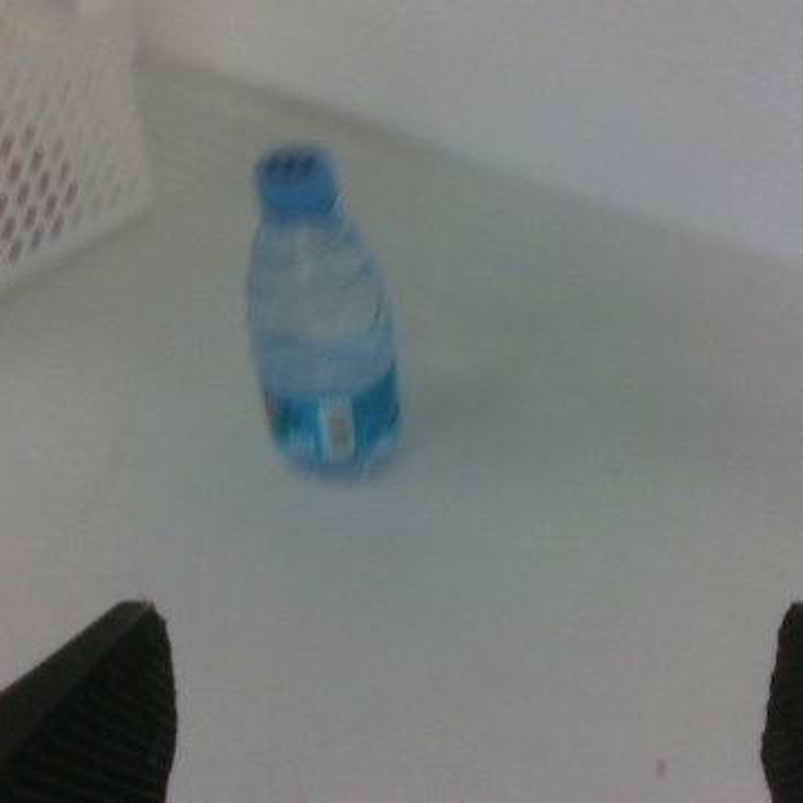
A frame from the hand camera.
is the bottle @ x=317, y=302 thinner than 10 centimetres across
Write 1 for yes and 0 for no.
1

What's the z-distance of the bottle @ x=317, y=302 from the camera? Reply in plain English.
Maybe 41.2 centimetres.

